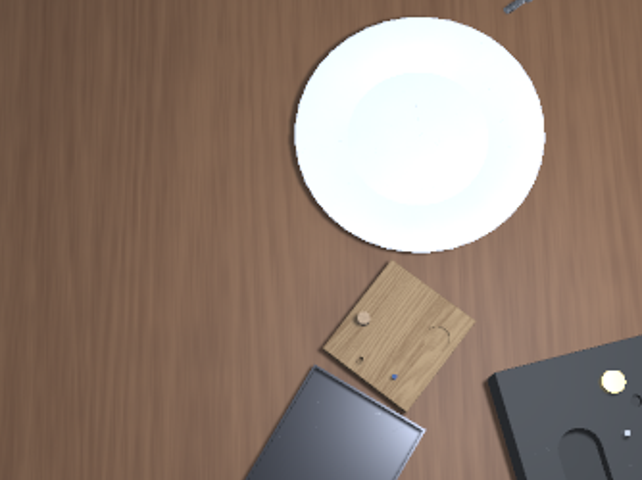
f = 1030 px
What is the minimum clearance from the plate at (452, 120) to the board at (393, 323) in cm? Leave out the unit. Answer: 1.0
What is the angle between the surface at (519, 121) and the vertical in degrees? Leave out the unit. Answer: 72
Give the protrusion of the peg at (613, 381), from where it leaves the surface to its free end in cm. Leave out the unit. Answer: 1.3
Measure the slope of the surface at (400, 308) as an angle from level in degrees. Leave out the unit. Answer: 0
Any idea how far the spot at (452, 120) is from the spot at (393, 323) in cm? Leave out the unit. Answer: 21.7
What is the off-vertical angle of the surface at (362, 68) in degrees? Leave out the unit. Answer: 72
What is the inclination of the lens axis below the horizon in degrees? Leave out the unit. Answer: 76
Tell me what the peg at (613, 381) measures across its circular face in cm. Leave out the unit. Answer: 2.0
